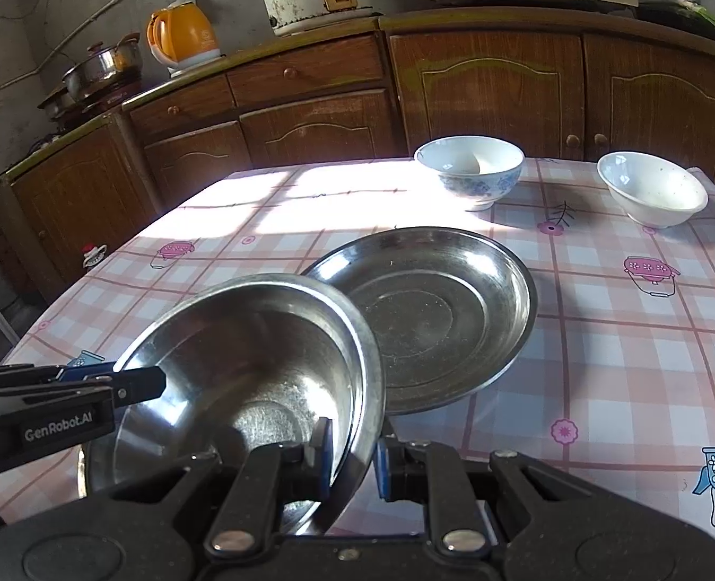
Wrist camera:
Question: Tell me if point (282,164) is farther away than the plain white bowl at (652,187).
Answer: yes

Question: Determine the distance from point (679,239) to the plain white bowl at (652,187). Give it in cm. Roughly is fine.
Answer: 10 centimetres

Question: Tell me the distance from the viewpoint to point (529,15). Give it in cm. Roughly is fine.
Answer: 53 centimetres

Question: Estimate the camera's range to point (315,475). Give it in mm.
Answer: 89 millimetres

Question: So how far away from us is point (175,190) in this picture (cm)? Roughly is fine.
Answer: 107 centimetres

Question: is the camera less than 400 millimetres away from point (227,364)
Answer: yes

